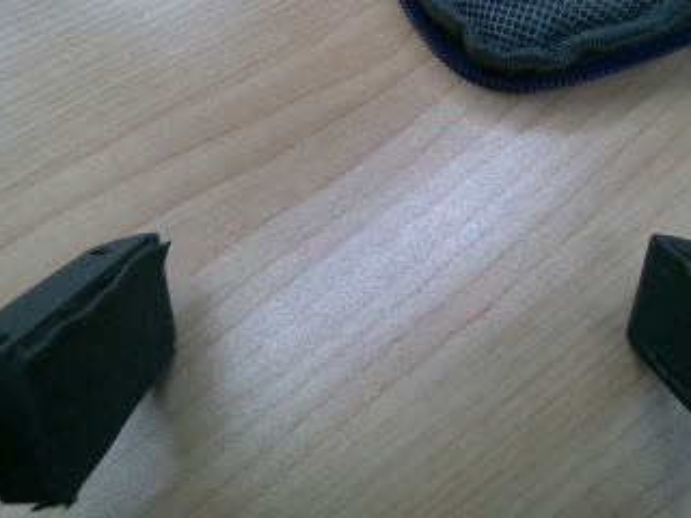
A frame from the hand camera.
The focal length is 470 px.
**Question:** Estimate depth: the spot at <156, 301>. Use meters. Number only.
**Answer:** 0.082

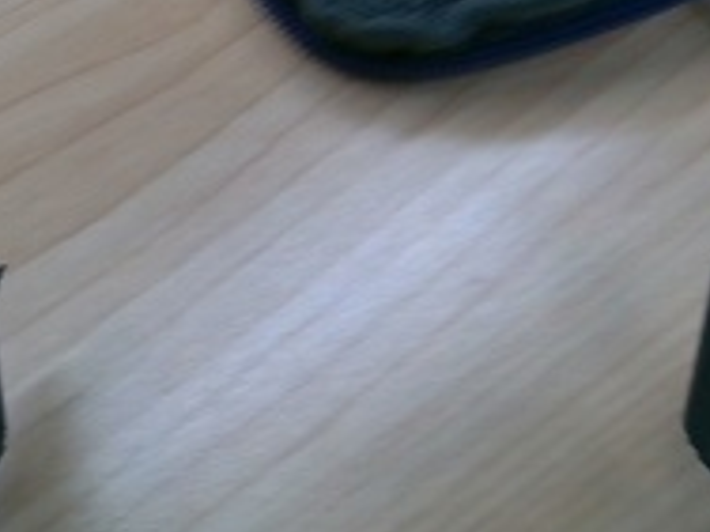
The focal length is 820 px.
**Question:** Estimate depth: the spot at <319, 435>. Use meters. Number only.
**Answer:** 0.110

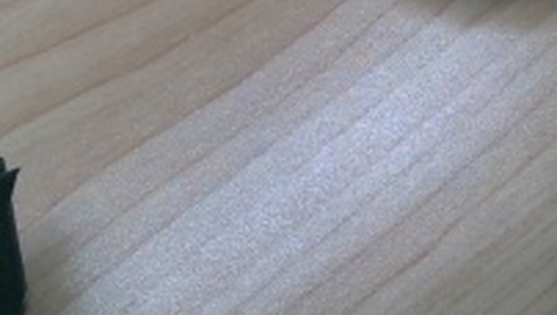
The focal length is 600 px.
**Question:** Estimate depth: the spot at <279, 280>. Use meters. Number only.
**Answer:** 0.098

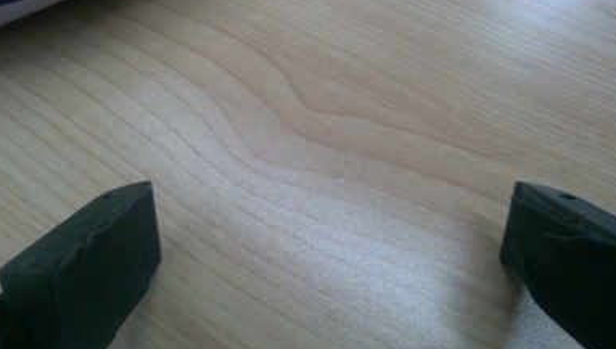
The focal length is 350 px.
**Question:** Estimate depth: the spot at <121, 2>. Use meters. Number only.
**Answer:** 0.141

